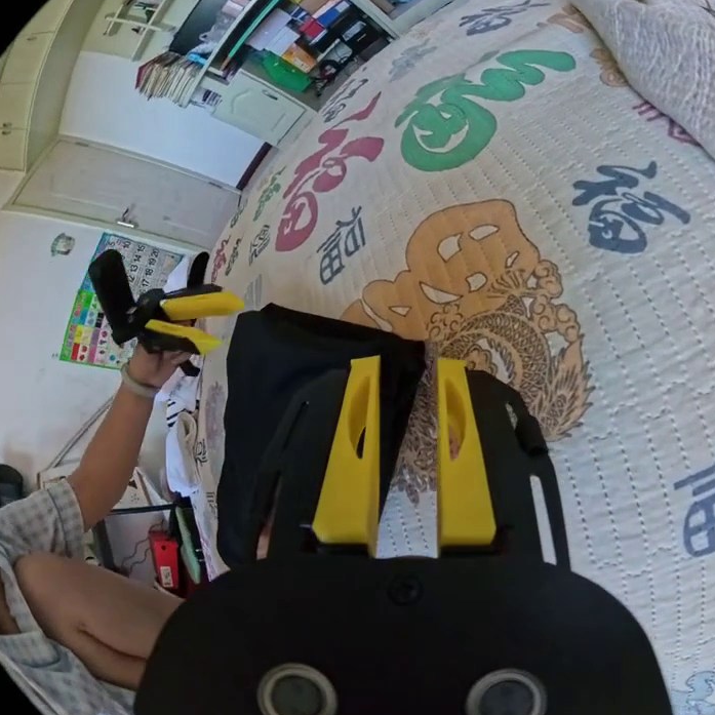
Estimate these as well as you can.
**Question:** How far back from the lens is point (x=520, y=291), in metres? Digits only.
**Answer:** 0.139

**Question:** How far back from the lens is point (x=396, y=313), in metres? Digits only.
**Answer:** 0.205

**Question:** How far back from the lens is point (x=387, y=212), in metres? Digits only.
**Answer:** 0.230

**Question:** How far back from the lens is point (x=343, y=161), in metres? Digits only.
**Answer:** 0.302

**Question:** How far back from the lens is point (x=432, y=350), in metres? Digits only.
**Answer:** 0.177

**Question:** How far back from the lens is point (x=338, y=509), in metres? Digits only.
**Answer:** 0.065

